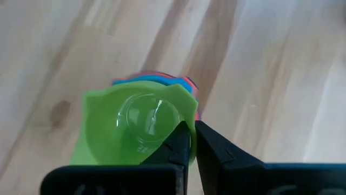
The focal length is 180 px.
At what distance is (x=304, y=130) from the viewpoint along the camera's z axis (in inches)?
8.57

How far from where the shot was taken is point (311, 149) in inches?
8.47

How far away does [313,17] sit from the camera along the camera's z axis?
23.8cm

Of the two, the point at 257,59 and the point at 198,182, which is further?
the point at 257,59

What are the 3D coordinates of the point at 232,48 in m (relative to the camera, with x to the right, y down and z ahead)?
(0.072, -0.063, 0.225)

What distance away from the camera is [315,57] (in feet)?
0.757

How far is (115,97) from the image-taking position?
0.105m

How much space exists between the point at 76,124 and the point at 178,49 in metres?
0.151

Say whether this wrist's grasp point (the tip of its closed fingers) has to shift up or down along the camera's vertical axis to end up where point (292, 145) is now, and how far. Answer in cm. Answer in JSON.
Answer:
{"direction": "down", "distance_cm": 4.0}

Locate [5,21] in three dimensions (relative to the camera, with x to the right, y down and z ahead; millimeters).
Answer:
(-207, -92, 210)

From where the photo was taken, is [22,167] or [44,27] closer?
[22,167]

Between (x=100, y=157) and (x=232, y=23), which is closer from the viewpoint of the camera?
(x=100, y=157)

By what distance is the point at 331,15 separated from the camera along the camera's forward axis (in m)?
0.240

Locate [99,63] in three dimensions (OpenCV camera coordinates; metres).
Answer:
(-0.094, -0.041, 0.212)

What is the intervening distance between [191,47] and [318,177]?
0.667 ft

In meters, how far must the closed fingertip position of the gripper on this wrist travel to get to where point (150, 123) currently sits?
0.031

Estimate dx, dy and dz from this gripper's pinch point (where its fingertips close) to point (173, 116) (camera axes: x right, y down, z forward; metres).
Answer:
(-0.012, -0.006, 0.006)

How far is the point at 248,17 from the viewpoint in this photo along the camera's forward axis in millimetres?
232

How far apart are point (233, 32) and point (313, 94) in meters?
0.130

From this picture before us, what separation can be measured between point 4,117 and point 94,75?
0.110 metres

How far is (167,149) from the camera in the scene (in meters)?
0.068

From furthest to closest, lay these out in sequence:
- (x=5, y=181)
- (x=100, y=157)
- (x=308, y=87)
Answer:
(x=308, y=87)
(x=5, y=181)
(x=100, y=157)

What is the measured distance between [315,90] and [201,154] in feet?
0.731

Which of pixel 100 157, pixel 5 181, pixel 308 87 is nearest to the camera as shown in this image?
pixel 100 157

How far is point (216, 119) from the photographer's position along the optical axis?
0.213m

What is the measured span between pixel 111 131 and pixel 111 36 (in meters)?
0.148

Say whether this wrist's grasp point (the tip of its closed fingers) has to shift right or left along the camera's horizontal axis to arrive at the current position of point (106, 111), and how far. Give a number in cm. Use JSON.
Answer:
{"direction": "left", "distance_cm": 5.3}
